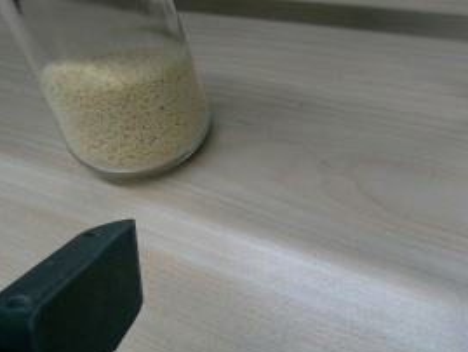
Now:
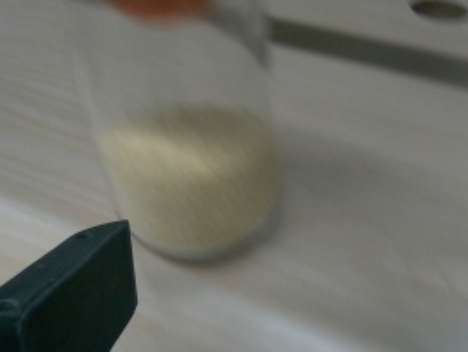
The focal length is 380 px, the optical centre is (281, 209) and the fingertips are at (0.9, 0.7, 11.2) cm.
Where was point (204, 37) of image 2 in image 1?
out of view
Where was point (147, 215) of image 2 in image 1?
[83, 137]
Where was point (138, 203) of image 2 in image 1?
[75, 127]
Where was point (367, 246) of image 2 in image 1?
[291, 163]
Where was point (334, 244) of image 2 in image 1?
[261, 164]
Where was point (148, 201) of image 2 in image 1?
[85, 125]
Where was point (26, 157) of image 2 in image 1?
[6, 119]
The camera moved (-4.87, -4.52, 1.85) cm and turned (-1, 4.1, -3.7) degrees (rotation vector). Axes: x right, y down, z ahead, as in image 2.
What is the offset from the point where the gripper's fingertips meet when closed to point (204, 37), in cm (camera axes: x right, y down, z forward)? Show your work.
In image 1: out of view, so can't triangulate
Depth ≈ 14.3 cm
Right of the camera = (x − centre x) × depth ÷ focal length = (204 − 281) × 14.3 ÷ 380 = -2.9 cm
Down from the camera = (y − centre y) × depth ÷ focal length = (37 − 209) × 14.3 ÷ 380 = -6.5 cm
From the fingertips = (right, down, depth) − fingertips = (-2.9, -6.5, 14.3) − (0.9, 0.7, 11.2) = (-3.8, -7.2, 3.1) cm
Between the fingers? no
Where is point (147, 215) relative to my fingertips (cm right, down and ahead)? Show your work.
In image 1: (83, 137)
Lens distortion: small
With the camera's turn undone = (83, 137) rotated by (1, -4.1, 3.7) degrees = (52, 113)
Disparity in y = 113 − 215 = -102 px
Pixels from centre = 113 − 209 = -96 px
Depth = (focal length × move down − pixels from centre × move ahead) ÷ disparity = (380 × (-4.52) − (-96) × 1.85) ÷ (-102) = (-1717.6 − (-177.6)) ÷ (-102) = -1540 ÷ (-102) = 15.1 cm
Right of the camera = (x − centre x) × depth ÷ focal length = (147 − 281) × 15.1 ÷ 380 = -5.3 cm
Down from the camera = (y − centre y) × depth ÷ focal length = (215 − 209) × 15.1 ÷ 380 = 0.2 cm
From the fingertips = (right, down, depth) − fingertips = (-5.3, 0.2, 15.1) − (0.9, 0.7, 11.2) = (-6.2, -0.5, 3.9) cm
Between the fingers? no
